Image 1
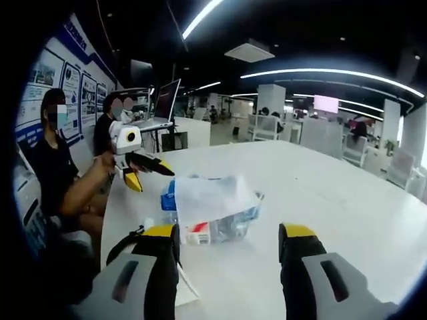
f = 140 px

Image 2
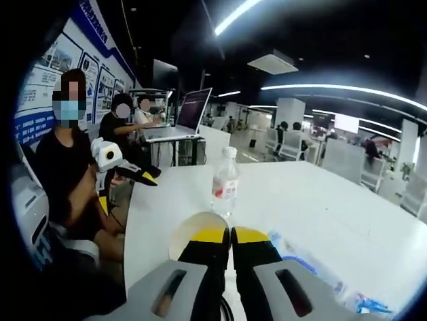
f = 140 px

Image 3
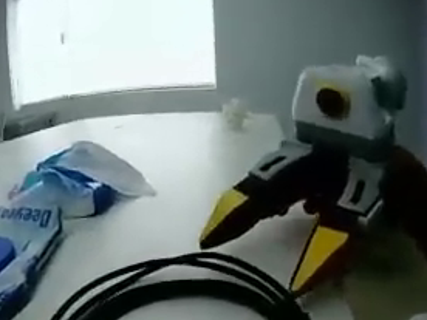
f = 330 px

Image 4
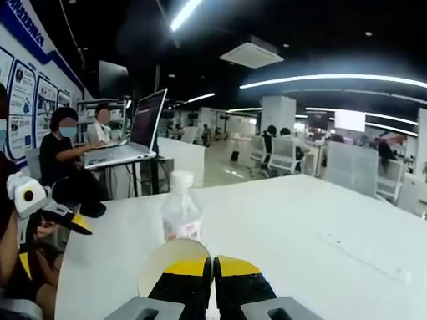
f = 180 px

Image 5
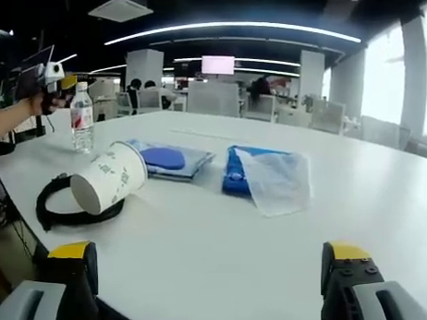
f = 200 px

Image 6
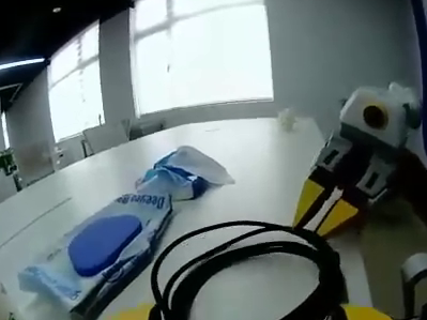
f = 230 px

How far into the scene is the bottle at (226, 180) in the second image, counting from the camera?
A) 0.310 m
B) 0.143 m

A

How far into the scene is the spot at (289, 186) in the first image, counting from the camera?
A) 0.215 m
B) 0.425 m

B

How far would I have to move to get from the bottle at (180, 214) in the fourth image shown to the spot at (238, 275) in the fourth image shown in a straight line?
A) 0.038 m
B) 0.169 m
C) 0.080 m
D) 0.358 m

B

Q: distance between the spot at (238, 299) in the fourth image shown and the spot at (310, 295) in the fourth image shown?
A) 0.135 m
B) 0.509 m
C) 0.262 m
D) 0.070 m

C

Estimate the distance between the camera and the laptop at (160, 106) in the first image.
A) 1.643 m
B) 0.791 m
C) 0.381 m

B

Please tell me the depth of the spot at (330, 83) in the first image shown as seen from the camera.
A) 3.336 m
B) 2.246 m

A

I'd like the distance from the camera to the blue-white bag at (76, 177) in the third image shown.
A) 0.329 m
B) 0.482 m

A

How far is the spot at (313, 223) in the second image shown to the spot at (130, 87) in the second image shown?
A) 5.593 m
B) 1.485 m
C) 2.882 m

A

